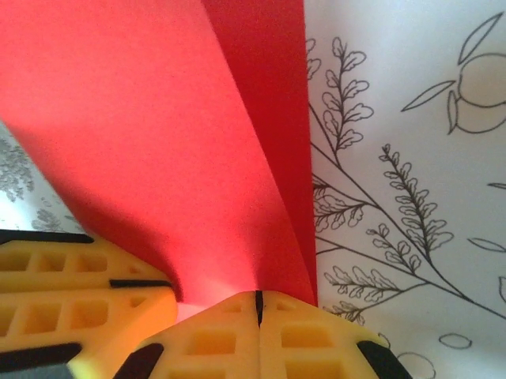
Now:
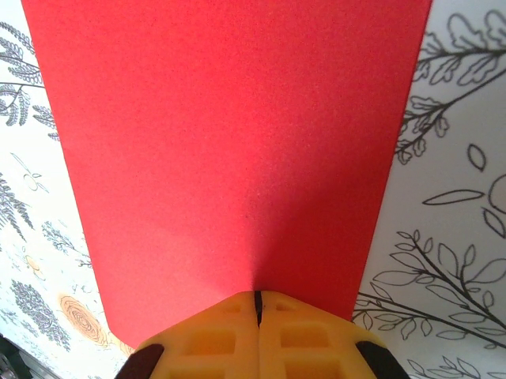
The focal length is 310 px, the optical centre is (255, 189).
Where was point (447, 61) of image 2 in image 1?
[356, 288]
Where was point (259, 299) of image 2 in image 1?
on the gripper
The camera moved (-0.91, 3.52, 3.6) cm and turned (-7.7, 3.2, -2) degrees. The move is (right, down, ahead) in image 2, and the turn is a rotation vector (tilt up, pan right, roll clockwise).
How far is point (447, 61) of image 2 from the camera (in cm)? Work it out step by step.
In image 1: (356, 288)
Lens distortion: small
Corrected for the turn = (356, 288) rotated by (7.7, -3.2, 2) degrees = (332, 246)
Parallax in y = 246 - 61 = 185 px
Pixels from centre = 246 - 189 = 57 px
Depth = (focal length * move down - pixels from centre * move ahead) / parallax = (310 * 3.52 - 57 * 3.6) / 185 = (1091.2 - 205.2) / 185 = 886 / 185 = 4.8 cm
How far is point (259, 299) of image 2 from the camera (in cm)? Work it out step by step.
In image 1: it moves with the camera, so can't triangulate
Depth ~ 8.2 cm
